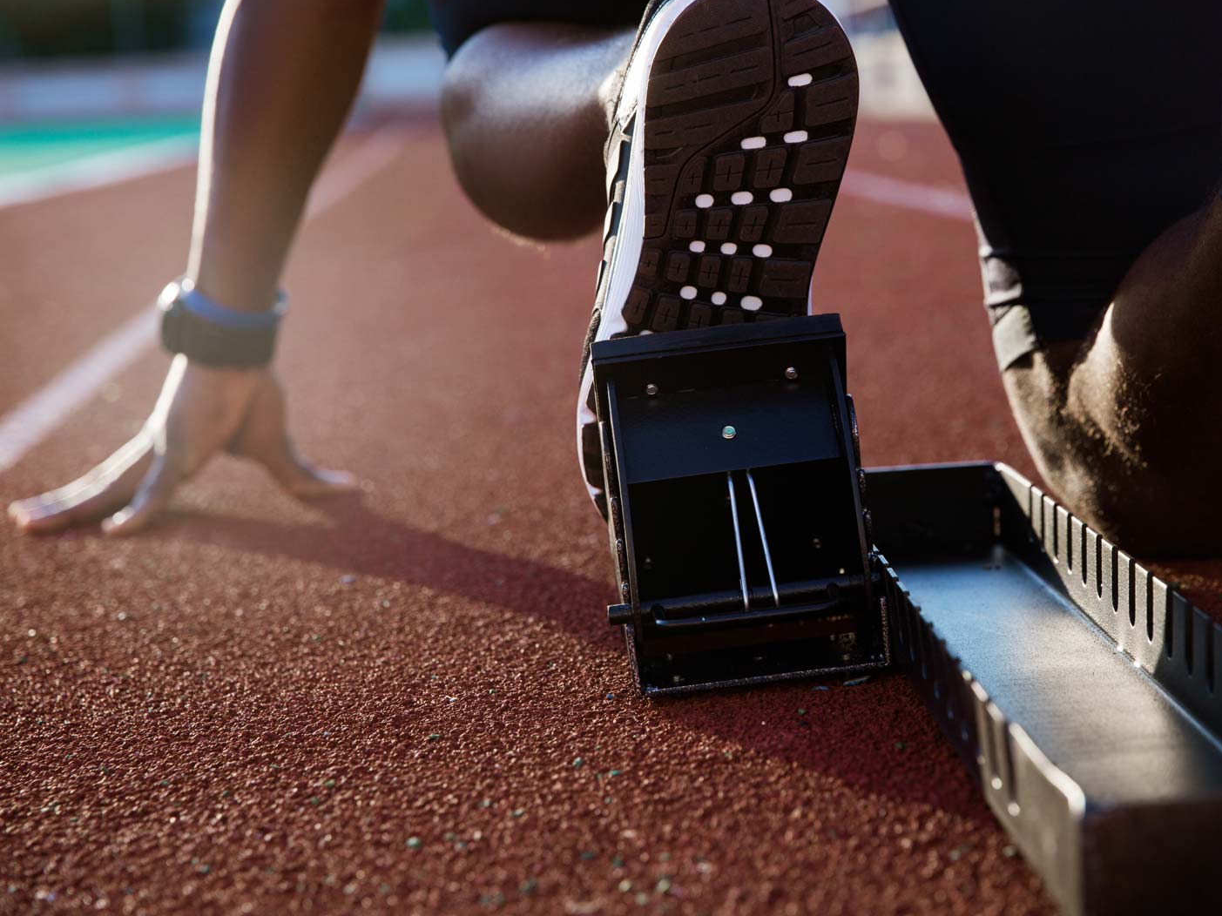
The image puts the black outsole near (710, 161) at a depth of 110.0 cm.
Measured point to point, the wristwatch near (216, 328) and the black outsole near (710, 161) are 48.4 cm apart.
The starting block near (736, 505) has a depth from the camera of 107.4 cm.
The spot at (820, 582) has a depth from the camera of 106.3 cm.
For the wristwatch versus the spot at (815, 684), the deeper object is the wristwatch.
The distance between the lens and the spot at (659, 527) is 108.1 cm.
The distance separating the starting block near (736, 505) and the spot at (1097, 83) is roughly 31.4 cm.
